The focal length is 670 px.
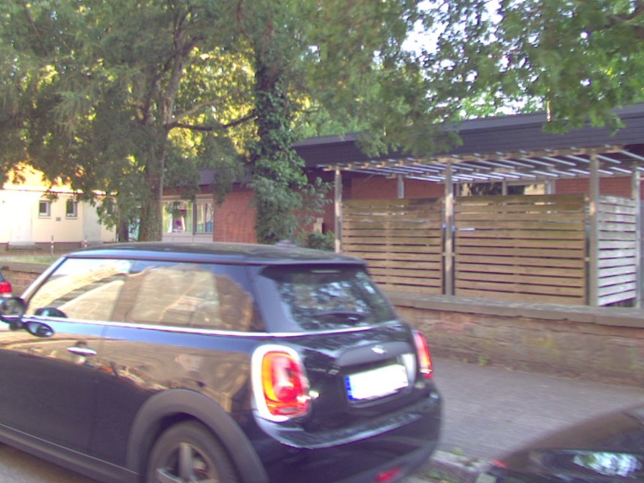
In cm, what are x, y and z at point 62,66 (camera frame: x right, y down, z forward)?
(-442, -289, 1089)

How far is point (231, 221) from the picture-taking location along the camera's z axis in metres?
28.1

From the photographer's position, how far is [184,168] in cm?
2061

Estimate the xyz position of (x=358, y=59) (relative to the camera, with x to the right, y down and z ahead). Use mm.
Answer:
(420, -2092, 7880)

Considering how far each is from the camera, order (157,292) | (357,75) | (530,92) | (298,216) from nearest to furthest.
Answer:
(157,292), (357,75), (530,92), (298,216)

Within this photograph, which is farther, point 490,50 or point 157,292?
point 490,50

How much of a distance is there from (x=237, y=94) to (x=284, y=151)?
732cm

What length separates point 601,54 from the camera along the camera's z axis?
6355mm

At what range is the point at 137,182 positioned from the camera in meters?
12.9

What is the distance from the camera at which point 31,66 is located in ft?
34.4

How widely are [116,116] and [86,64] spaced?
176 centimetres

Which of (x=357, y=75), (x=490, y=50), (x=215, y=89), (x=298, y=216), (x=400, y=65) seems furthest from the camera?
(x=215, y=89)

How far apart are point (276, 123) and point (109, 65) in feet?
14.0

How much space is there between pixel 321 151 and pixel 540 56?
1437cm

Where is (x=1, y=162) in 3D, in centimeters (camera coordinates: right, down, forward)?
(-681, -164, 1361)

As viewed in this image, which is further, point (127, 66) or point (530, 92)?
point (530, 92)

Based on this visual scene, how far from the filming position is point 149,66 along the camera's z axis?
1050cm

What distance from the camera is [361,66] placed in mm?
7792

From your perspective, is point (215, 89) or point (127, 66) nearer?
point (127, 66)

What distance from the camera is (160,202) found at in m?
17.7

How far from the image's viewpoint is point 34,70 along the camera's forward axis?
34.3ft

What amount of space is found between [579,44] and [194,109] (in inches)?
717

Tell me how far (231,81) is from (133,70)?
13.2 meters
